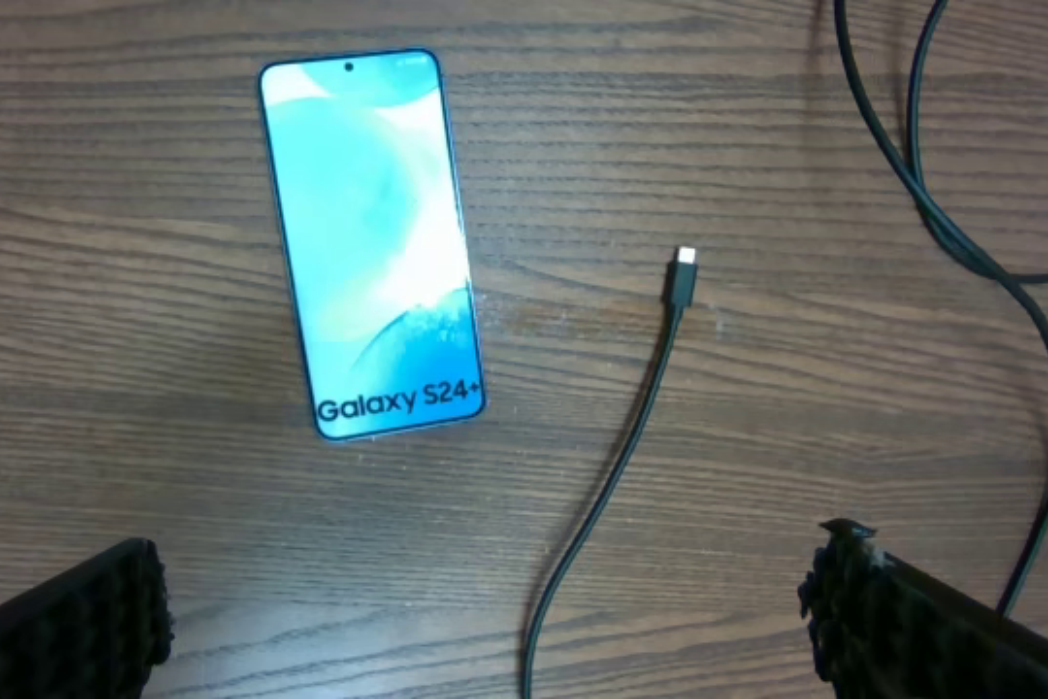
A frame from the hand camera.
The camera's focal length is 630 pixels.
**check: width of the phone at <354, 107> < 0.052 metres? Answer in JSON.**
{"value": false}

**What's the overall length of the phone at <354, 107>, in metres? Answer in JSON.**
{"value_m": 0.155}

